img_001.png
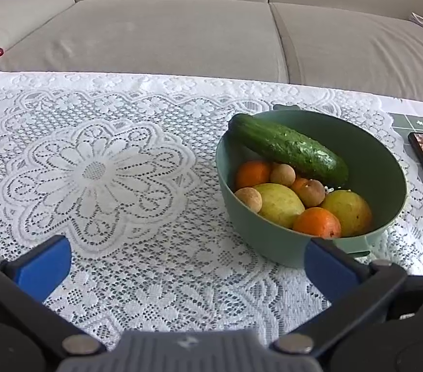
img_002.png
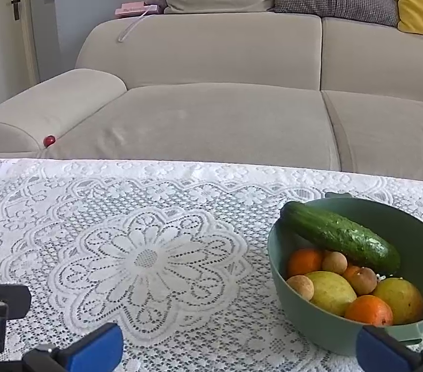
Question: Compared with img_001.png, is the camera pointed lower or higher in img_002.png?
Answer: Higher.

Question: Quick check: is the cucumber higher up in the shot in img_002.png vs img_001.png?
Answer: No.

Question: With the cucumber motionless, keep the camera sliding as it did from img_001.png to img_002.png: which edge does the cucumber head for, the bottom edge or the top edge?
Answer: The bottom edge.

